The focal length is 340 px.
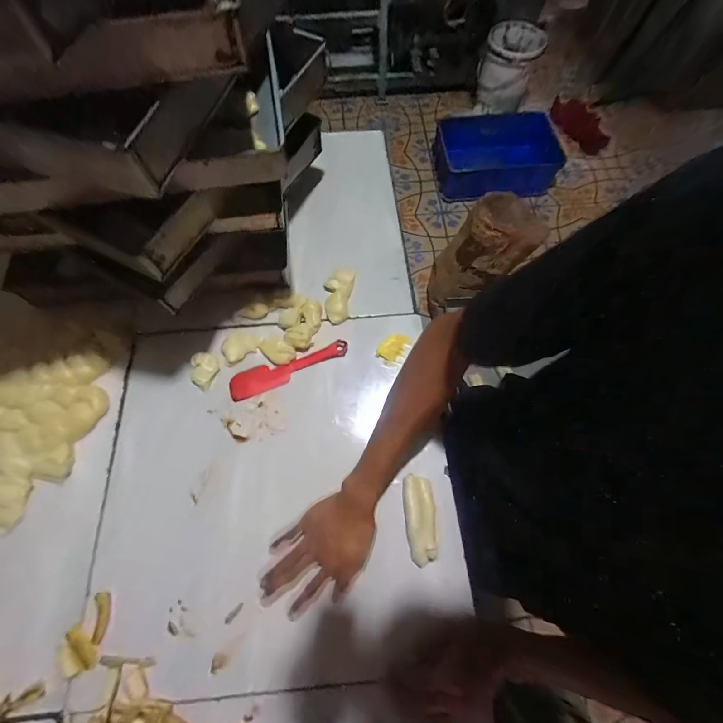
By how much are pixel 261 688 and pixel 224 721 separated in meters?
0.047

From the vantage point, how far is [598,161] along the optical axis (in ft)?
6.120

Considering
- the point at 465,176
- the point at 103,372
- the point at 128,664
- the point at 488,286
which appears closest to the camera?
the point at 128,664

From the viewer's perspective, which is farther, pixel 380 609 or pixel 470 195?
pixel 470 195

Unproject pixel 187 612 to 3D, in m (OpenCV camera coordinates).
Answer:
(-0.219, 0.316, 0.422)

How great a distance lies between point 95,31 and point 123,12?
0.032 m

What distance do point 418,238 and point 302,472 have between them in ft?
4.998

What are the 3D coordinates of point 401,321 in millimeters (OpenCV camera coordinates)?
(70, -69, 586)

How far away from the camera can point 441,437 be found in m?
0.496

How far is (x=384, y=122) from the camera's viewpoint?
2153 mm

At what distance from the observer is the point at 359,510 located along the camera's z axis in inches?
17.91

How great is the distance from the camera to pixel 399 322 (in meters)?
0.585

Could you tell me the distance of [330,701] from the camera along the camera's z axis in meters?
0.386

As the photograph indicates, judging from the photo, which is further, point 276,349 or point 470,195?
point 470,195

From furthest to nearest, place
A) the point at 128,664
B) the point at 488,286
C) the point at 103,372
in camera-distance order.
the point at 488,286
the point at 103,372
the point at 128,664

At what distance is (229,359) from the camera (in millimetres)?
551

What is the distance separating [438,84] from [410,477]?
106.60 inches

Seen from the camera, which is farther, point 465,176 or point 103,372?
point 465,176

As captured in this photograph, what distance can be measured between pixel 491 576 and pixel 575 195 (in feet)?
6.695

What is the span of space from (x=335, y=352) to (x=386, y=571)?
319mm

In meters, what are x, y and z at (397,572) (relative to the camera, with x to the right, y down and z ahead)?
(0.046, 0.272, 0.432)

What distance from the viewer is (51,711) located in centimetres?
38.8

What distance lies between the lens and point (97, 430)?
0.508 metres
